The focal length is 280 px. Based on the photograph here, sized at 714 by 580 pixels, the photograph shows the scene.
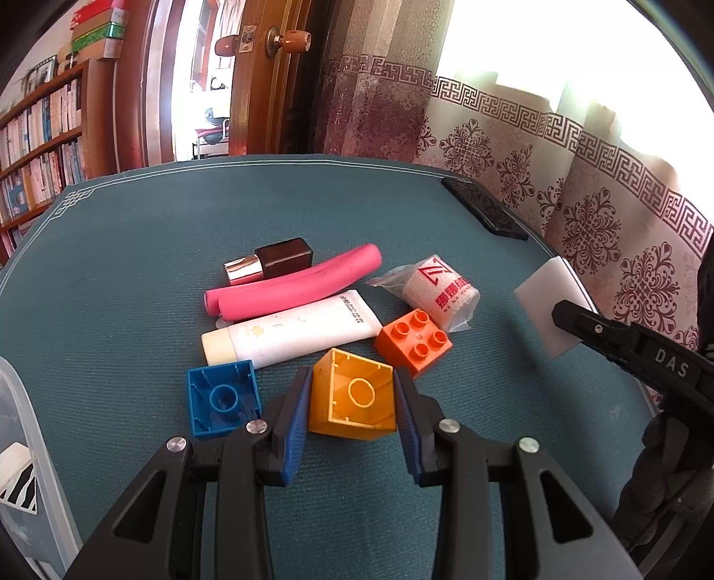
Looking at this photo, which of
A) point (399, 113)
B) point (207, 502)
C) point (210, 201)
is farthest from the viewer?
point (399, 113)

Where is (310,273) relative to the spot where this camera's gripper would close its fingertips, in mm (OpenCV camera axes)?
(-23, -53, 25)

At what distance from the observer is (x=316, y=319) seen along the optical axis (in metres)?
0.140

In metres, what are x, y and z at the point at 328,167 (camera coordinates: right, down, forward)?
(-0.032, -0.191, 0.349)

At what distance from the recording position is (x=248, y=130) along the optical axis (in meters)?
0.381

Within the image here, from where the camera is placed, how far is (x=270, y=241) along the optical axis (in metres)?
0.210

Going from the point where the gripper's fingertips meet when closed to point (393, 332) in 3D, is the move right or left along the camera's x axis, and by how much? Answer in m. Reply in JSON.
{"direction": "right", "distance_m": 0.022}

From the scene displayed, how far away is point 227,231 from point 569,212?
466 mm

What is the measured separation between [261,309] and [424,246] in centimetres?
16.9

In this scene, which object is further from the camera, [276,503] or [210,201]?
[210,201]

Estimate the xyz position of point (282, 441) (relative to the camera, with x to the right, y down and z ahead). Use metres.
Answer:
(-0.020, 0.039, 0.070)

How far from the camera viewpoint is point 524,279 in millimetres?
245

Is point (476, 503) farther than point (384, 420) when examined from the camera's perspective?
No

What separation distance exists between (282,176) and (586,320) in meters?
0.337

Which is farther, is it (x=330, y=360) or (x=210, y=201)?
(x=210, y=201)

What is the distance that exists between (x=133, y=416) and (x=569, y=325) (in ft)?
0.820

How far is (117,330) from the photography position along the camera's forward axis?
4.93 inches

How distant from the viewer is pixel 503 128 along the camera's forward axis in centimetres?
38.0

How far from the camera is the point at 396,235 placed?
251 millimetres

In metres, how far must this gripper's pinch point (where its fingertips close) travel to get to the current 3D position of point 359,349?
0.025

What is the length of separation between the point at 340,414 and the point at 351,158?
41.0cm

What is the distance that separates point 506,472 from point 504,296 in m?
0.191

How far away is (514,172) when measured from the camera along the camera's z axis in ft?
1.292

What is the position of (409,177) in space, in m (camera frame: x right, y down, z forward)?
(0.090, -0.195, 0.382)

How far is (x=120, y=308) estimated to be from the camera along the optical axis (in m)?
0.136

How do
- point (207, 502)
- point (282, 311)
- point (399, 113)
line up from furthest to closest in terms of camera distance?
point (399, 113) > point (282, 311) > point (207, 502)

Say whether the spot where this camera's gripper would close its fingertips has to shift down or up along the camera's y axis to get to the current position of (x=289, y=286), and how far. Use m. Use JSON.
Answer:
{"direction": "up", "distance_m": 0.044}
